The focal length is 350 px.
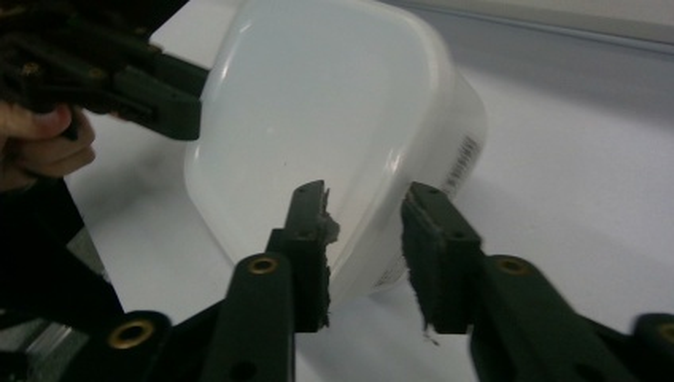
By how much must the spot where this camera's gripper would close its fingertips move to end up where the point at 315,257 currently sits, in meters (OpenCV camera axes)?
(-0.013, 0.005, -0.041)

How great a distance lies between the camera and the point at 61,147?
202 mm

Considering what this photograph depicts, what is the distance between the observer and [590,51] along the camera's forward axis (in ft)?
0.600

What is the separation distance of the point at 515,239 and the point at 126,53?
0.226m

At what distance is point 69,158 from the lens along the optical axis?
212 mm

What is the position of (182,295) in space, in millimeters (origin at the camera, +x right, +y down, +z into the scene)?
(-96, 65, 215)

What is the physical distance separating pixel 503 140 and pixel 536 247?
2.33 inches

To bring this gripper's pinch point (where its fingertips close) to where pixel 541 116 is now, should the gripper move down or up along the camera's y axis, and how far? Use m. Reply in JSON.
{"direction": "up", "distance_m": 0.047}

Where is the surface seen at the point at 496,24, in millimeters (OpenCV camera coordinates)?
(103, -107, 218)

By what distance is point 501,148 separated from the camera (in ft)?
0.584

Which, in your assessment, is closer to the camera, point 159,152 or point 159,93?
point 159,93

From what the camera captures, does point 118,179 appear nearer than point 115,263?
No

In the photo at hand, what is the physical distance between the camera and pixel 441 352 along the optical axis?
5.73 inches

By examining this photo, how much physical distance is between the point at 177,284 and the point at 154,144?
14.5 cm

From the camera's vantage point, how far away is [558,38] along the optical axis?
19.5 centimetres

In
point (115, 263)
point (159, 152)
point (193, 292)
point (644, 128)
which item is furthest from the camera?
point (159, 152)

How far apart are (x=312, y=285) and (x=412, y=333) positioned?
10.1cm

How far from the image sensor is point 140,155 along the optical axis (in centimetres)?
30.6

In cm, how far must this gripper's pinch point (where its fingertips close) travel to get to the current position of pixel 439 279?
4.4

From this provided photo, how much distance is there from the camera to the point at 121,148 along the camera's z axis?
32.1 cm

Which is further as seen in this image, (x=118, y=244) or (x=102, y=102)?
(x=118, y=244)

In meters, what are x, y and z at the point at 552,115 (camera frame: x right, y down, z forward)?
(0.111, -0.039, 0.175)

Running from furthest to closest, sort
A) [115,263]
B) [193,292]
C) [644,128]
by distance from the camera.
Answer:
[115,263]
[193,292]
[644,128]

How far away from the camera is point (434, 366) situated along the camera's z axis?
0.144 m

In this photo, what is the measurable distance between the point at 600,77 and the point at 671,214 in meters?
0.077

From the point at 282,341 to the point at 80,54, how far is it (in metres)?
0.216

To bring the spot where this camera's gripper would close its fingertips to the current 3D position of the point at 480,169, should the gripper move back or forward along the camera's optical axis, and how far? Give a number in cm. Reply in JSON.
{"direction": "forward", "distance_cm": 6.5}
